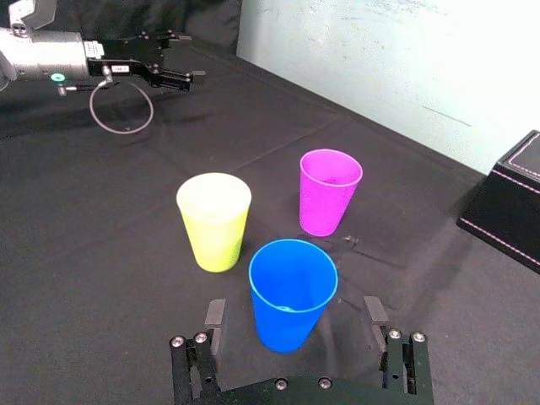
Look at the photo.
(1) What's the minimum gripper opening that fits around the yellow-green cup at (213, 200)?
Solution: 5.7 cm
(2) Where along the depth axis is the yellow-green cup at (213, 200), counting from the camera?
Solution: 31.9 cm
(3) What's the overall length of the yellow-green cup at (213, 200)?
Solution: 9.3 cm
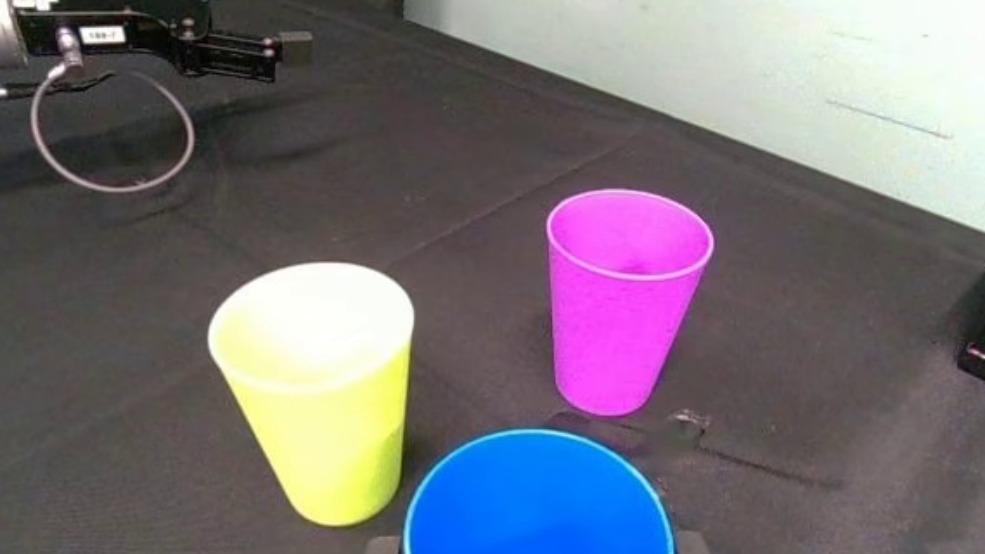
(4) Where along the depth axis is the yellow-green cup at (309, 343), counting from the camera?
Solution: 24.6 cm
